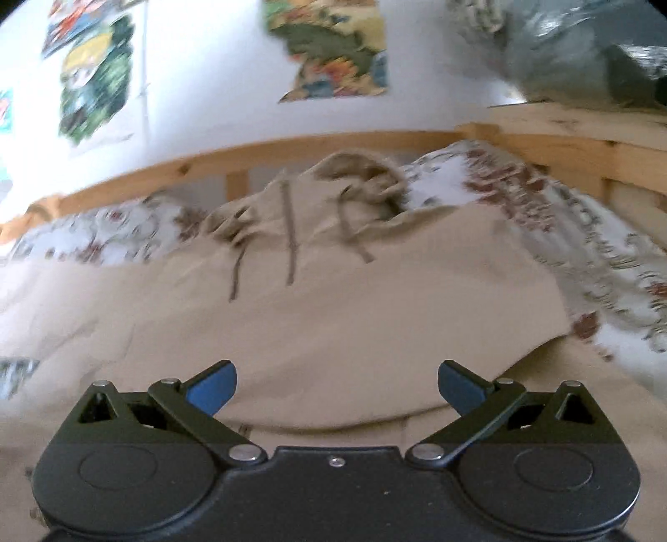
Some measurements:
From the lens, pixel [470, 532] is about 3 cm away.
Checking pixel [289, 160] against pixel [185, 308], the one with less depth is pixel [185, 308].
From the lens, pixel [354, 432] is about 19 cm away.
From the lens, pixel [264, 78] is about 54 cm away.
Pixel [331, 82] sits 56 cm from the camera.
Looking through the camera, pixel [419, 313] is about 28 cm away.
